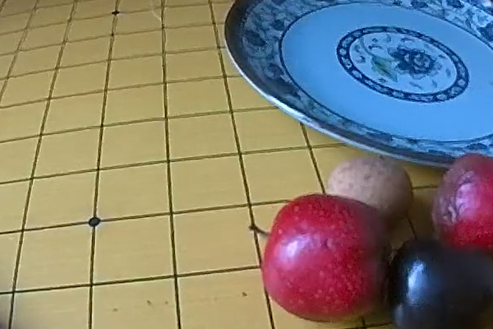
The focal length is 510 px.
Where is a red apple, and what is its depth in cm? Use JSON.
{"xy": [324, 257], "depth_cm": 10.8}
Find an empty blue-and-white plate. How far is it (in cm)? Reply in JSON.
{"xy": [401, 64], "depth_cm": 19.2}
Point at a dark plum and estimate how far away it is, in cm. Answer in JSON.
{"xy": [444, 294], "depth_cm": 10.7}
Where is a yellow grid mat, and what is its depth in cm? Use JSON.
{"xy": [113, 163], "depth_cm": 16.4}
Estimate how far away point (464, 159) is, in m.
0.127
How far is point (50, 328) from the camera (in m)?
0.127
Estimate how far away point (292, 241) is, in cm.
11.0
